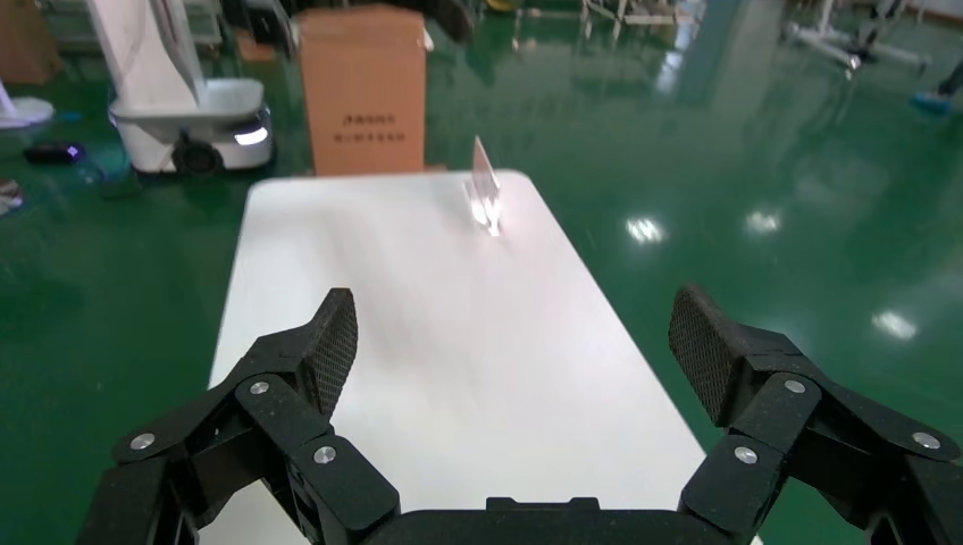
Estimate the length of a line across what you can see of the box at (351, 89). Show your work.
Actual size ~ 35.7 cm
Edges: (305, 91), (425, 87)
Apparent size = sqrt((425 - 305)**2 + (91 - 87)**2) = 120 px
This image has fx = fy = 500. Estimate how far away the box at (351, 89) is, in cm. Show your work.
Depth = focal length * actual size / apparent size = 500 * 35.7 / 120 = 148.8 cm
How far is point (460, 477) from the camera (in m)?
0.523
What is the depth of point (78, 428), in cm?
107.9
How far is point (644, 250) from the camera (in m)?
1.755
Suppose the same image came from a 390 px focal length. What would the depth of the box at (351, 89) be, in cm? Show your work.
Depth = focal length * actual size / apparent size = 390 * 35.7 / 120 = 116.0 cm
